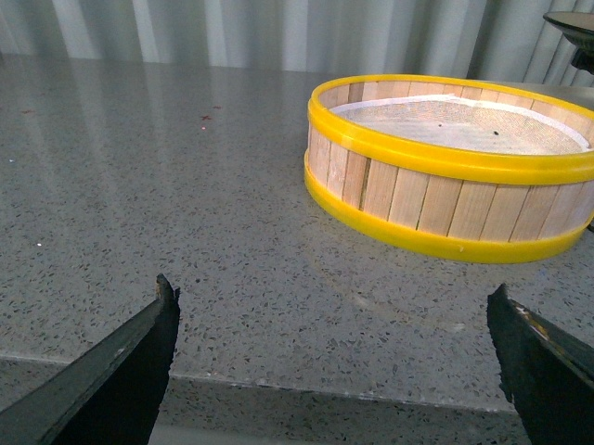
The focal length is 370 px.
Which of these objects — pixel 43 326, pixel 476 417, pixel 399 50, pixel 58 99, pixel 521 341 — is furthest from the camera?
pixel 399 50

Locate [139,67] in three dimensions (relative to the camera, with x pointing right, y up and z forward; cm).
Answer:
(-30.9, 31.7, 72.4)

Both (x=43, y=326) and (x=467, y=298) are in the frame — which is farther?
(x=467, y=298)

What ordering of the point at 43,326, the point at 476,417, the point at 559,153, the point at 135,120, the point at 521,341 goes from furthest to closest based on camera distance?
the point at 135,120
the point at 559,153
the point at 43,326
the point at 476,417
the point at 521,341

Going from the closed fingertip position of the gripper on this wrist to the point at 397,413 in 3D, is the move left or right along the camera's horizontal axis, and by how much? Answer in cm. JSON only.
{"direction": "right", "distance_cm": 3.2}

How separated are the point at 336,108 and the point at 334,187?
124 mm

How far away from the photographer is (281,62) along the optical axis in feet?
2.42

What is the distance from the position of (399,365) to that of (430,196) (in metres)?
0.10

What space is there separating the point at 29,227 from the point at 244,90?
422mm

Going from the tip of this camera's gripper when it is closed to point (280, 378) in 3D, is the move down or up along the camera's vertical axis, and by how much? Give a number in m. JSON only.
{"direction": "down", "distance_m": 0.041}

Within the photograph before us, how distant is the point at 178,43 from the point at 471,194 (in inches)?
28.04

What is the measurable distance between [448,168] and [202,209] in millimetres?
164

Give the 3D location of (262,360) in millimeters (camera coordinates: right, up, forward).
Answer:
(-15, -57, 160)

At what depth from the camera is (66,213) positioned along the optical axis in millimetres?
253

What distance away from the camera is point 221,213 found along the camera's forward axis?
0.26m

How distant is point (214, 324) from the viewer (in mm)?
176

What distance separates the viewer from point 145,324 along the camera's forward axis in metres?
0.08

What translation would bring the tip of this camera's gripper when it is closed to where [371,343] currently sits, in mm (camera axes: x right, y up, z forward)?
(25, -32, 68)

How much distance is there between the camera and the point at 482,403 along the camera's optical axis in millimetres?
146

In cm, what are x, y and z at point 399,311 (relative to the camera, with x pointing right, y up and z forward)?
(5.2, -4.2, 18.7)

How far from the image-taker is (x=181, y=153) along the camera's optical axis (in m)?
0.35

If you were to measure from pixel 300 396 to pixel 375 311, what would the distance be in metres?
0.06

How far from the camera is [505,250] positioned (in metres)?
0.22

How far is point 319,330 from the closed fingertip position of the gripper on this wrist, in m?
0.08

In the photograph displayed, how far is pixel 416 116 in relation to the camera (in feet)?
1.23

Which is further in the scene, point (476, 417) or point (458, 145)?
point (458, 145)

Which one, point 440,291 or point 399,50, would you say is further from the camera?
point 399,50
